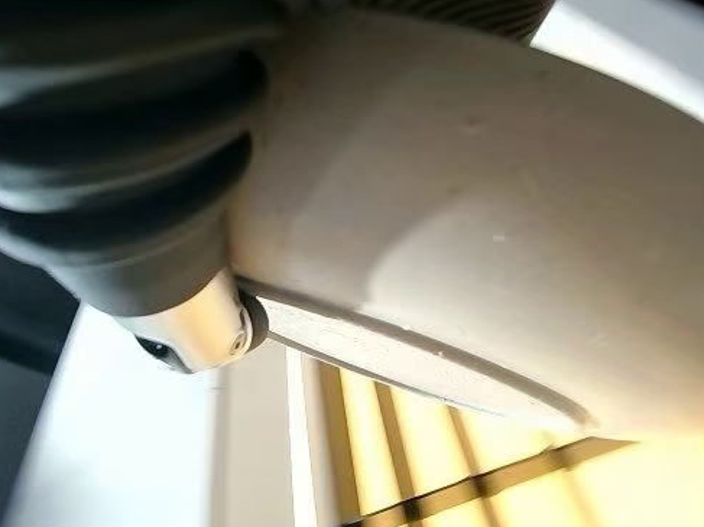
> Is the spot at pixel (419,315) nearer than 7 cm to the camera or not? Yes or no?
no
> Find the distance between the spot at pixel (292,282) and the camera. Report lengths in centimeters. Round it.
I'd estimate 10 cm.
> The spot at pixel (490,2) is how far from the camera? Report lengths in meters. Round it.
That's 0.08 m.
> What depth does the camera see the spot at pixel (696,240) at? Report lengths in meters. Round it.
Roughly 0.07 m from the viewpoint.
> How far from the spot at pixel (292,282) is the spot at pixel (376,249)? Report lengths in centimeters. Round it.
Approximately 2 cm.
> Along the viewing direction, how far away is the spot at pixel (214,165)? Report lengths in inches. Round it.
It's about 3 in away.
